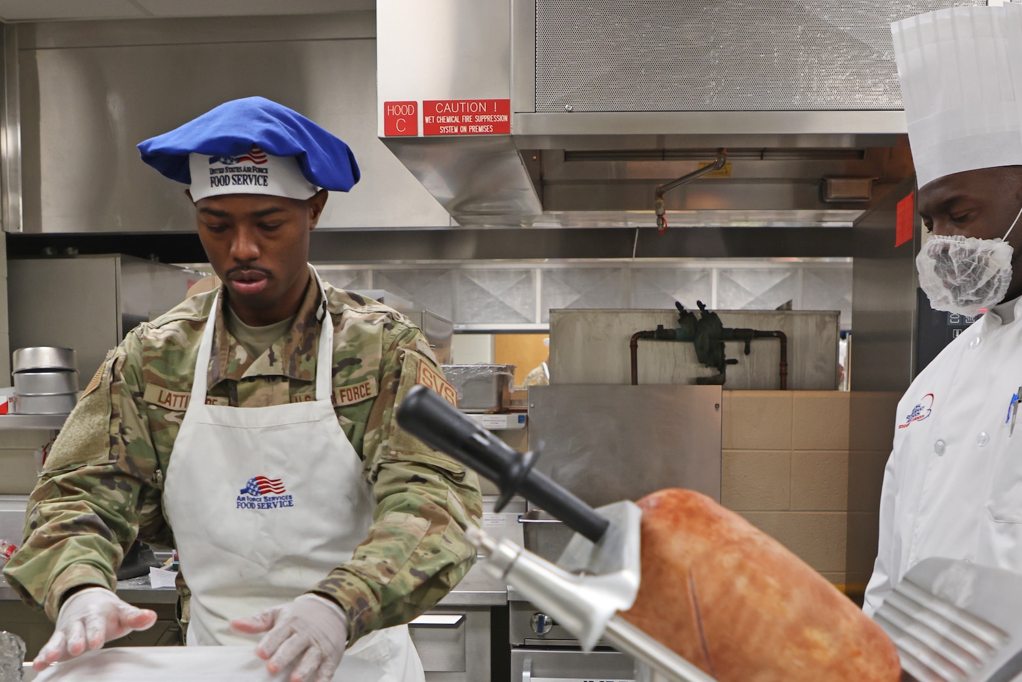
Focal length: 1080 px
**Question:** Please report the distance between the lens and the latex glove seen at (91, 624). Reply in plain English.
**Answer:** The camera is 1.14 metres from the latex glove seen at (91, 624).

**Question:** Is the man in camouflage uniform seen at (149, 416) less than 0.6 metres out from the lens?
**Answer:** no

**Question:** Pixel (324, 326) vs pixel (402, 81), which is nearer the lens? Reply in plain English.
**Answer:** Pixel (324, 326).

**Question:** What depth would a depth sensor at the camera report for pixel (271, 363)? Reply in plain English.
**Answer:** 1.51 metres, roughly.

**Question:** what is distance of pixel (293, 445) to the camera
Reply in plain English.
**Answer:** Close to 1.51 metres.

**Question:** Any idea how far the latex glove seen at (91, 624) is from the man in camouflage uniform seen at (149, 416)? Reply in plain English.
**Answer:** About 0.44 metres, straight-line.

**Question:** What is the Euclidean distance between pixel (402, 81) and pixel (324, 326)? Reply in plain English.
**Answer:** Just about 0.80 metres.

